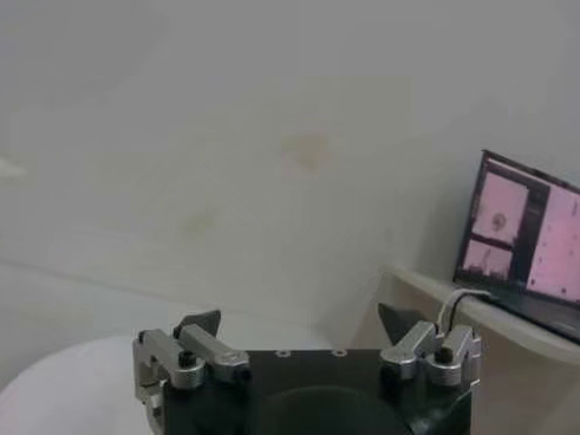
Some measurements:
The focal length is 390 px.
Quick one: depth of the point at <434, 166>, in centimeters?
=> The z-distance from the camera to the point at <434, 166> is 78.5 centimetres.
How far is the point at <219, 251> from where the picture was taken, in centimeters?
=> The image puts the point at <219, 251> at a depth of 69.7 centimetres.
Estimate the extra distance from the camera to the point at <533, 371> compared with the point at <88, 184>. Give it in centimeters.
=> Compared with the point at <88, 184>, the point at <533, 371> is farther from the lens by 20.5 centimetres.
